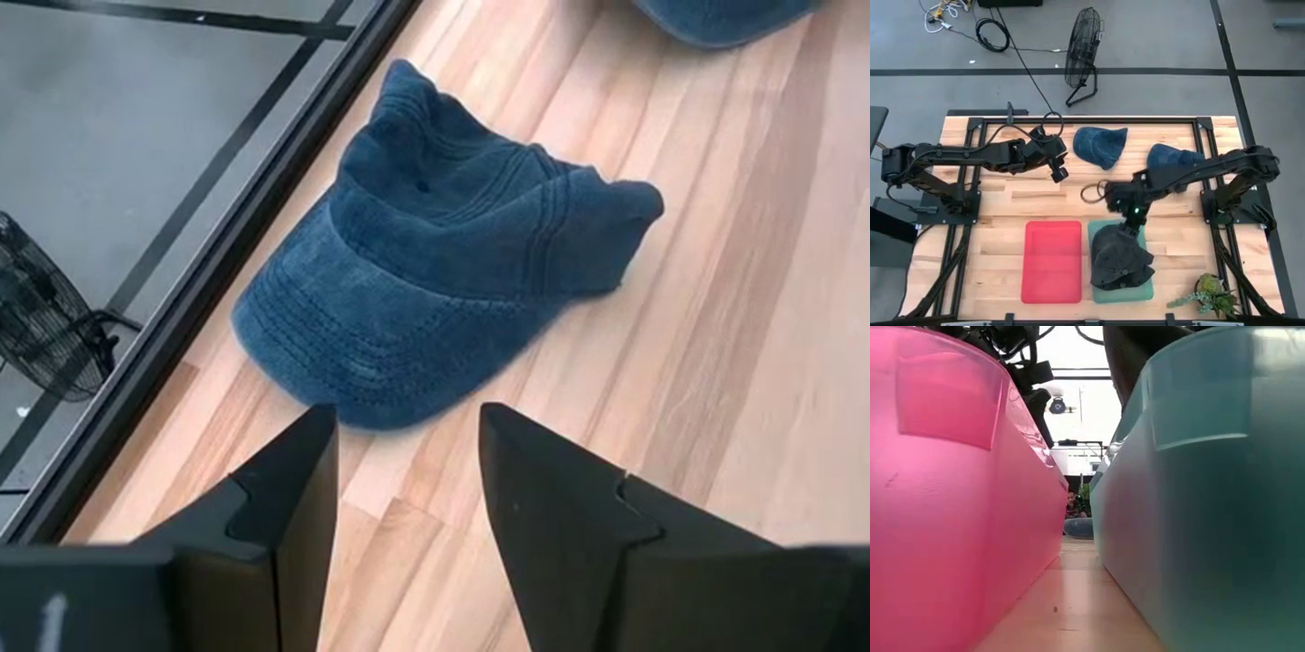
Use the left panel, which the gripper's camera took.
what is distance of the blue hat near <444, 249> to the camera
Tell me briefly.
From where the picture was taken, the blue hat near <444, 249> is about 27.7 cm away.
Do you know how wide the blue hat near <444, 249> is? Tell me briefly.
The width across the blue hat near <444, 249> works out to 13.2 cm.
